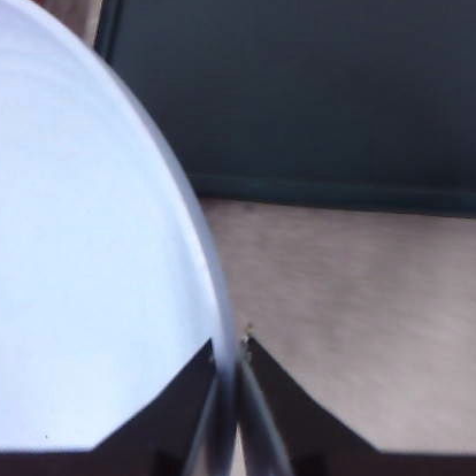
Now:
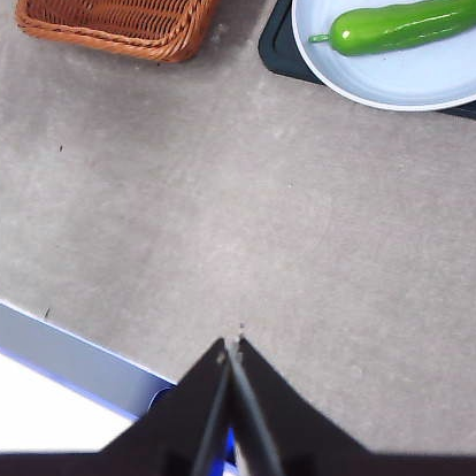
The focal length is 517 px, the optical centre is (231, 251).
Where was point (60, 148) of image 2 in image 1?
out of view
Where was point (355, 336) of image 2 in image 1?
out of view
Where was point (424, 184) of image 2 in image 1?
[318, 311]
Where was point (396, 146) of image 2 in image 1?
[271, 262]
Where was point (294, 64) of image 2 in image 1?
hidden
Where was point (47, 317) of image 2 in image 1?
out of view
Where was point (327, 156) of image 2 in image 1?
hidden
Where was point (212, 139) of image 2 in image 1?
hidden
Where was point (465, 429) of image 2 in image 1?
out of view
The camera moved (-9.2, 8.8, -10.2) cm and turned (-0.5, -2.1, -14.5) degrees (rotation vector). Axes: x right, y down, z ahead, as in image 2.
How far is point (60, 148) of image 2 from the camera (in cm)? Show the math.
Same point in image 1: out of view, so can't triangulate
Depth ≈ 49.9 cm
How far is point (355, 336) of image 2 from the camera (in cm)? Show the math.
Same point in image 1: out of view, so can't triangulate
Depth ≈ 36.0 cm
